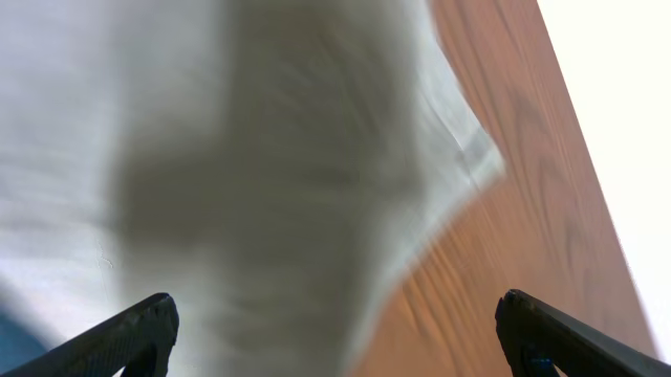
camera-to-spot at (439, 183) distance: 322 mm
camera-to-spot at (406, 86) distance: 292 mm
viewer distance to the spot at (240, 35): 214 mm
